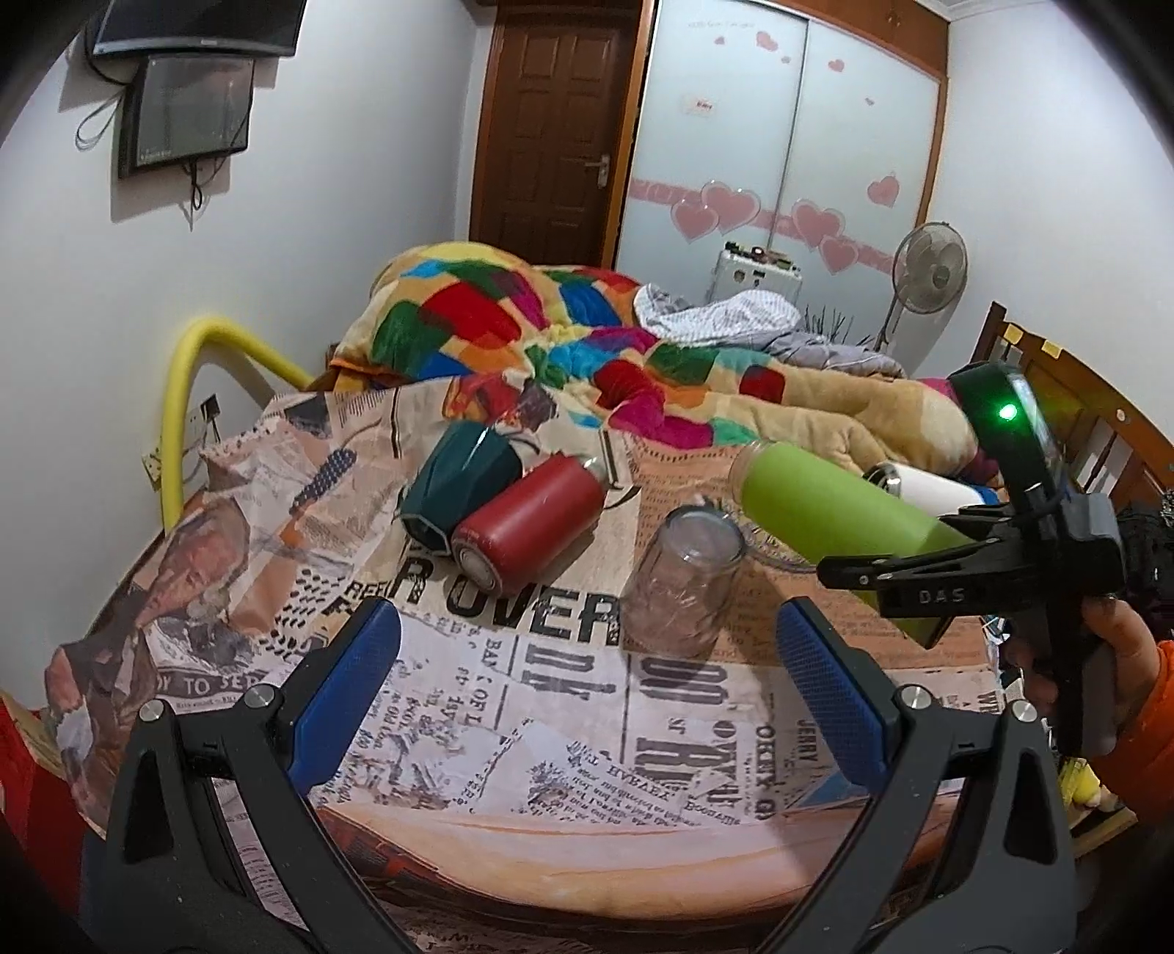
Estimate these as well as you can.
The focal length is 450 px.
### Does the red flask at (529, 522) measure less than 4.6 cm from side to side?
No

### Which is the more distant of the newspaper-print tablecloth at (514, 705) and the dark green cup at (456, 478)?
I'd go with the dark green cup.

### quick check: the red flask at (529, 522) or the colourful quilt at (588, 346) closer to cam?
The red flask is closer.

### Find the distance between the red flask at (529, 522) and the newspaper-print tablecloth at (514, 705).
Close to 11.8 cm.

